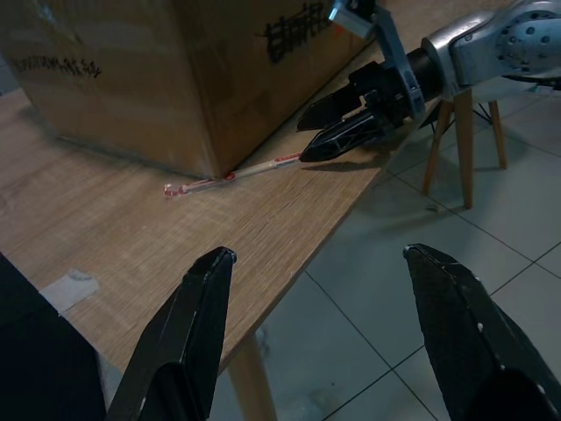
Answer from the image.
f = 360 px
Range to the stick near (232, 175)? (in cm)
32.8 cm.

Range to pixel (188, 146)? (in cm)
30.8 cm.

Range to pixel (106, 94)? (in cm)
31.9 cm.

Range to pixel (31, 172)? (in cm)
36.8 cm.

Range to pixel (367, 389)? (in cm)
77.4 cm.

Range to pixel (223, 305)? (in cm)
9.6 cm.

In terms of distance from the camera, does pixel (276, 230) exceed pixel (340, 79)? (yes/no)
No.

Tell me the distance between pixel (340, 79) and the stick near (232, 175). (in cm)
22.6 cm.

